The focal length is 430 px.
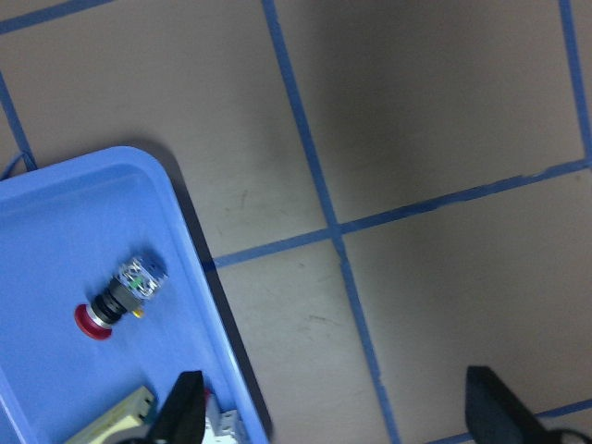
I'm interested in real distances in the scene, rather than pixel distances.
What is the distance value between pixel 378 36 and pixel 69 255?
0.987 feet

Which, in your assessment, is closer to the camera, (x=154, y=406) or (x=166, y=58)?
(x=166, y=58)

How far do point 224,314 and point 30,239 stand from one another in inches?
6.43

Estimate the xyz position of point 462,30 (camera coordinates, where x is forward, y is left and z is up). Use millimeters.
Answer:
(341, -131, 154)

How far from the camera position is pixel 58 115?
0.33 meters

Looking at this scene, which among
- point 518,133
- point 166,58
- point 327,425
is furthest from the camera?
point 327,425

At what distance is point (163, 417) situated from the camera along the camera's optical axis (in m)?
0.12

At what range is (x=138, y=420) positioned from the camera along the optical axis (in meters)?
0.36

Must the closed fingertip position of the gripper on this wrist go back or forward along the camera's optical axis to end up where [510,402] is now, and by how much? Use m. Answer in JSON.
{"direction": "back", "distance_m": 0.041}

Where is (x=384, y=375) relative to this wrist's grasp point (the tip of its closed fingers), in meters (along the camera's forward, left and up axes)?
(0.221, -0.064, -0.077)

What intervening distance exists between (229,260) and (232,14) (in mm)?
193

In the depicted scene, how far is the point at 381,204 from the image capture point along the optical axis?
0.36m

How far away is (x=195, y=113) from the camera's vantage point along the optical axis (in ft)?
1.11

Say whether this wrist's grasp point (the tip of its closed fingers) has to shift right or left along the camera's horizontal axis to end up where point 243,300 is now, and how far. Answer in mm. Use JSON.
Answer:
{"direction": "left", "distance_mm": 59}

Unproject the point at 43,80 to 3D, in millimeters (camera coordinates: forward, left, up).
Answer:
(328, 195, 110)

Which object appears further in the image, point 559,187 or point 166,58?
point 559,187

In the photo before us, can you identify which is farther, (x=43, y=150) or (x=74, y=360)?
(x=74, y=360)

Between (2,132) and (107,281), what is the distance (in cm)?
14.0

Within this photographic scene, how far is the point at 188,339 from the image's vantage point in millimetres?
358

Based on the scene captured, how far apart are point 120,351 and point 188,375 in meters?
0.25

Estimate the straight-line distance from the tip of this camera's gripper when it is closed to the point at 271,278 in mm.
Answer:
204

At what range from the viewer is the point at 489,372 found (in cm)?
13.8

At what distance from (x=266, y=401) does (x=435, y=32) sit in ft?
1.11

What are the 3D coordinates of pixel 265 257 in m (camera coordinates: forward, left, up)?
(0.358, 0.028, -0.028)

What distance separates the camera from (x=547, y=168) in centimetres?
36.2

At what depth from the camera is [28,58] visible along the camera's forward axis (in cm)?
32.5

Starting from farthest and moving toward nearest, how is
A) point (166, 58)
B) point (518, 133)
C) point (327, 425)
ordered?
point (327, 425) > point (518, 133) > point (166, 58)
